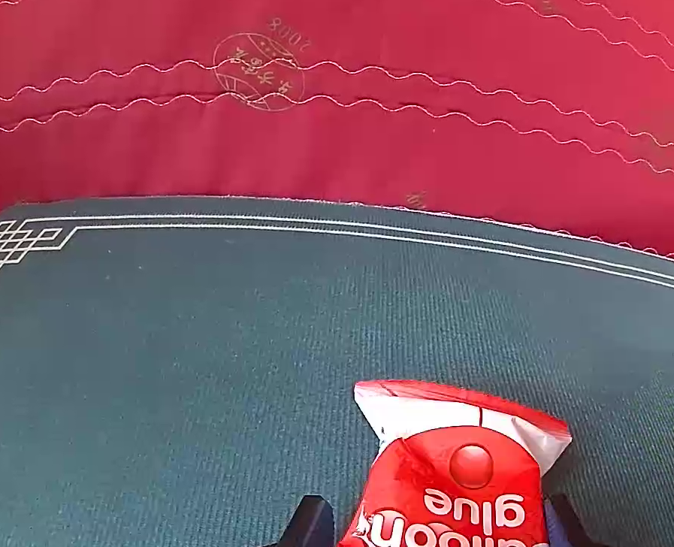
### Give me the depth of the point at (637, 81). Report lengths in metres.
0.303

### Which of the two, the point at (319, 31) or the point at (155, 315), is further from the camera?
point at (319, 31)

### How far back from the lens is the point at (626, 427) in metres?
0.164

### What's the distance from my viewpoint to the point at (521, 288) in metres?
0.242

### Depth check: is the point at (366, 158) in front of the point at (228, 426) from the camera's point of view? (yes/no)
No.

